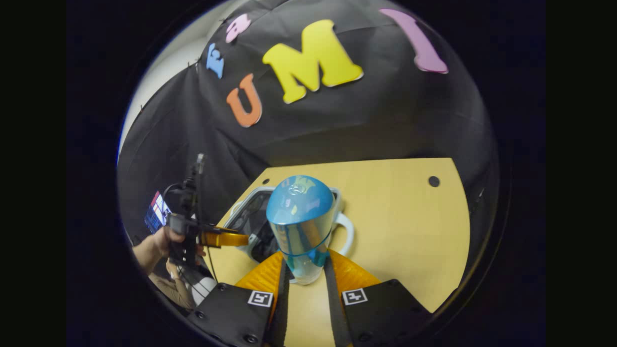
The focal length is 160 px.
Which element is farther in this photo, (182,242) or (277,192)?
(182,242)

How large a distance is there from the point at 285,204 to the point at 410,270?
38.9cm

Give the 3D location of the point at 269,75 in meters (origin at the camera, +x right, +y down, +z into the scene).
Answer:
(-0.169, -0.511, 0.607)

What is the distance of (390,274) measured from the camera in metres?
0.28

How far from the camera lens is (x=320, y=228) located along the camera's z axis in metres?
0.08

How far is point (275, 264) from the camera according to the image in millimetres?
107

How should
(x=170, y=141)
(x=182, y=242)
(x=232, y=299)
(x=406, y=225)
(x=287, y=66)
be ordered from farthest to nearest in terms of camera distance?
(x=170, y=141), (x=287, y=66), (x=406, y=225), (x=182, y=242), (x=232, y=299)

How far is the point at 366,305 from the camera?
0.05 metres

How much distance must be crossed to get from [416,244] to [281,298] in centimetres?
39.0

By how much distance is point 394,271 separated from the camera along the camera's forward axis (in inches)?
11.04

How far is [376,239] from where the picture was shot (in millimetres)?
379

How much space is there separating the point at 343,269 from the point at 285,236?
0.200ft

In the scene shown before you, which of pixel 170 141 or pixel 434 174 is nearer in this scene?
pixel 434 174

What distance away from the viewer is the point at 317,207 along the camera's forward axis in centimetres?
7.6

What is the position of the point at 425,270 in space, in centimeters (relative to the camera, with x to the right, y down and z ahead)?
(27.8, 24.3, 24.0)

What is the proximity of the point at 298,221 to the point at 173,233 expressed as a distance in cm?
29.1

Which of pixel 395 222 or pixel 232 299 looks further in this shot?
pixel 395 222

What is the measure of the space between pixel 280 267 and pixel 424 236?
1.297 ft

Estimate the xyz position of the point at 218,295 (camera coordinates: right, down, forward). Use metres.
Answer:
(-0.051, 0.077, 0.056)

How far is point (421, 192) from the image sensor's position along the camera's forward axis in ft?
1.40

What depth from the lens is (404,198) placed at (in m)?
0.44

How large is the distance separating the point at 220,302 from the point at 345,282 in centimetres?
8.0

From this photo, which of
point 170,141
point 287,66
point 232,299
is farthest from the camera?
point 170,141
